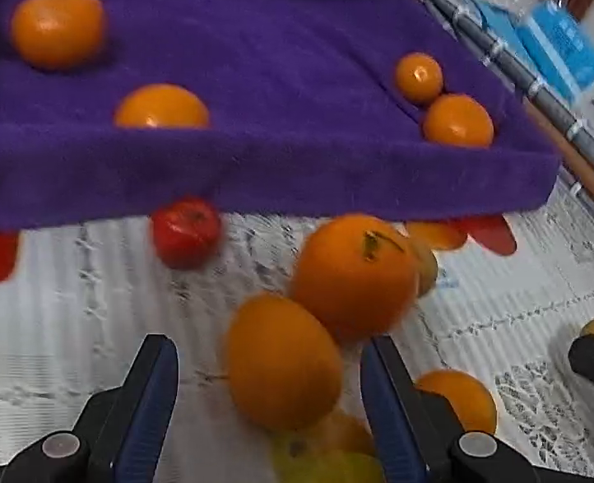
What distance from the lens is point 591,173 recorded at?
323 mm

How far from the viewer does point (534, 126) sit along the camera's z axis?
300mm

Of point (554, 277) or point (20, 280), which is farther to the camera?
point (554, 277)

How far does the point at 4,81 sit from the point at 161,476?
0.163 meters

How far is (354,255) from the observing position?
0.505 feet

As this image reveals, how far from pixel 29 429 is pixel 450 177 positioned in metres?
0.197

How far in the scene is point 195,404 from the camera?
137 mm

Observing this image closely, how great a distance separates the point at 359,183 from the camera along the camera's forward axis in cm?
20.0

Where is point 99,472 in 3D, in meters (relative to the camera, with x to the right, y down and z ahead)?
(-0.031, 0.037, 0.071)

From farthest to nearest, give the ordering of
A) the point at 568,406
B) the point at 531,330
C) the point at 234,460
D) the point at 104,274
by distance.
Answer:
the point at 531,330 > the point at 568,406 > the point at 104,274 > the point at 234,460

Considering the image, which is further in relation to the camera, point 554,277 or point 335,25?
point 335,25

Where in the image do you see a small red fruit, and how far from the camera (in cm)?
(186, 231), 15.4 cm

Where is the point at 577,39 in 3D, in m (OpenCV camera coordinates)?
(0.264, -0.184, 0.393)

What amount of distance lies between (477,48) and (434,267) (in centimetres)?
25.0

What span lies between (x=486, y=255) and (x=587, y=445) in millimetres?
109

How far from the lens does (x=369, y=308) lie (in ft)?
0.506

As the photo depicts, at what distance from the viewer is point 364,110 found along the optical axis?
0.277 m

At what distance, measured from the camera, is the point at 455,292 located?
21.7 centimetres
